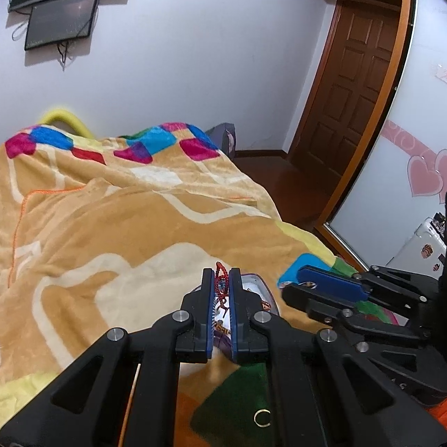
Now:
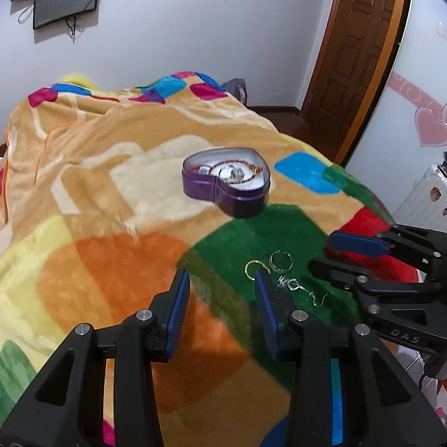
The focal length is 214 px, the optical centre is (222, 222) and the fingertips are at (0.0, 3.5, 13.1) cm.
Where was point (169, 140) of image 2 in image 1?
[161, 251]
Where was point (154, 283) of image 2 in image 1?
out of view
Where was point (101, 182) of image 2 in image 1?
[88, 316]
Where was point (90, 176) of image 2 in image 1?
[74, 305]
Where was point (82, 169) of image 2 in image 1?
[63, 290]
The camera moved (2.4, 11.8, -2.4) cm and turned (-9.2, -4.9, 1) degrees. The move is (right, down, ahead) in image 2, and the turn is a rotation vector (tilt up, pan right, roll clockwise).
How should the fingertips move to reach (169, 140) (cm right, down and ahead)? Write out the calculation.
Match in image 1: (161, 251)
Lens distortion: too large to triangulate
Estimated depth ≈ 29.7 cm
Right of the camera ≈ -8.0 cm
Down from the camera ≈ -12.3 cm
From the fingertips = (right, down, depth) - fingertips = (-8.0, -12.3, 29.7) - (0.0, 3.5, 13.1) = (-8.0, -15.8, 16.6) cm
Between the fingers? no
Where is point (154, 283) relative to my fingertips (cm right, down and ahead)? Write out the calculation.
Match in image 1: out of view, so can't triangulate
Estimated depth ≈ 14.0 cm
Right of the camera ≈ -4.8 cm
Down from the camera ≈ 4.3 cm
From the fingertips = (right, down, depth) - fingertips = (-4.8, 4.3, 14.0) - (0.0, 3.5, 13.1) = (-4.8, 0.8, 0.9) cm
Between the fingers? maybe
